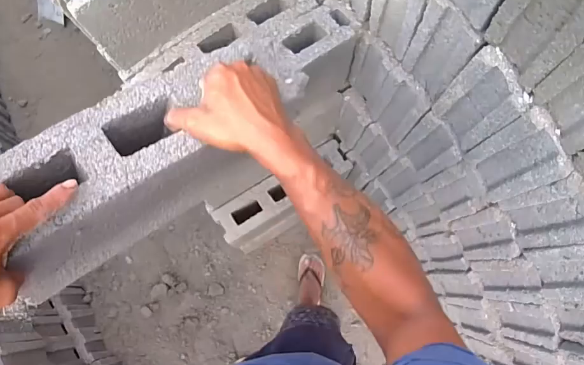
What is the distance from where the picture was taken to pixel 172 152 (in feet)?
1.15

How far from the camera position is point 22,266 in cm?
26.7

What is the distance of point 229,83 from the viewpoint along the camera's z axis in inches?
13.78

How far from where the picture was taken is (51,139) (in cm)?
30.8

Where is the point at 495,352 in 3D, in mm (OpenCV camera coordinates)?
(515, 371, 784)

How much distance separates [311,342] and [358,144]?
53.0 cm

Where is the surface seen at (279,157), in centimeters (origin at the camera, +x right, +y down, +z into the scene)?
(-1.1, -2.2, 34.7)

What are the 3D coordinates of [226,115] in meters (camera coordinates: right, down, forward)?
(-0.057, -0.061, 0.347)

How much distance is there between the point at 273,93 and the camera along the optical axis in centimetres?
38.2

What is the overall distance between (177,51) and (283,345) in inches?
22.77

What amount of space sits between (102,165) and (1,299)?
14.8 centimetres

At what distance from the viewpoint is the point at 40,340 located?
839 millimetres

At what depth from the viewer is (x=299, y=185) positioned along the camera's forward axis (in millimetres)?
348

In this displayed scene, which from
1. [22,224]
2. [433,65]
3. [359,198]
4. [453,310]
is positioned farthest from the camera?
[453,310]

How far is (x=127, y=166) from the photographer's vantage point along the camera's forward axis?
327mm

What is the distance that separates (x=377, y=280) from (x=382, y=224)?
0.176 feet

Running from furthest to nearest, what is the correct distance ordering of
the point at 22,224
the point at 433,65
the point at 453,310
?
the point at 453,310, the point at 433,65, the point at 22,224

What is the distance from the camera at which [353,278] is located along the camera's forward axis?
13.44 inches

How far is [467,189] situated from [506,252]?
0.14 meters

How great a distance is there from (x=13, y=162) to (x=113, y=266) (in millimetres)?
1083

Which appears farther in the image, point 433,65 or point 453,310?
point 453,310

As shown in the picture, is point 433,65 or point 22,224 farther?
point 433,65
